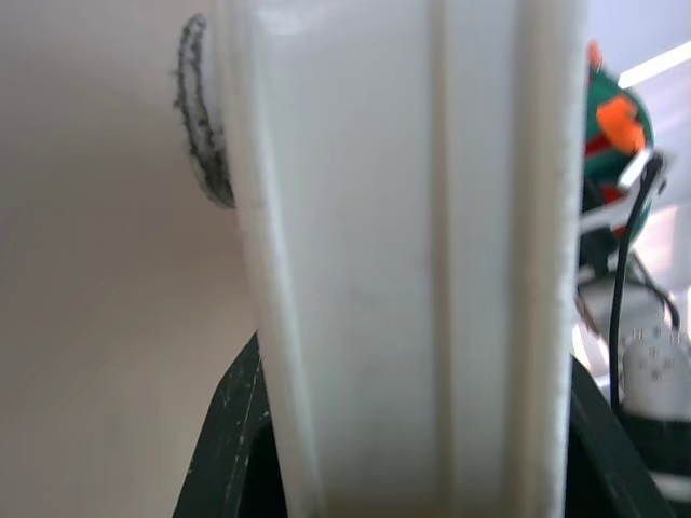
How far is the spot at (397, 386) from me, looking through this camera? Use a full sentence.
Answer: The estimated depth of the spot at (397, 386) from the camera is 57 mm.
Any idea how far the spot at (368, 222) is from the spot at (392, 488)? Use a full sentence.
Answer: The distance from the spot at (368, 222) to the spot at (392, 488) is 38 mm.
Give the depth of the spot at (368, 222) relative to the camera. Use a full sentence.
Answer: The image puts the spot at (368, 222) at a depth of 56 mm.
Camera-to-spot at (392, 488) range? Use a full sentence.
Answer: Seen from the camera, the spot at (392, 488) lies at a depth of 60 mm.
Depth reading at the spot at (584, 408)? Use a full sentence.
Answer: The spot at (584, 408) appears at a camera distance of 66 mm.
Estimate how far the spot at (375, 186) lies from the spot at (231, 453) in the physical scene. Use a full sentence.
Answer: Between the spot at (231, 453) and the spot at (375, 186), the distance is 42 mm.
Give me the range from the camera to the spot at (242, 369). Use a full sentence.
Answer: The camera sees the spot at (242, 369) at a depth of 70 mm.
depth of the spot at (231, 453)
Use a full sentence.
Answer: The distance between the lens and the spot at (231, 453) is 59 mm.
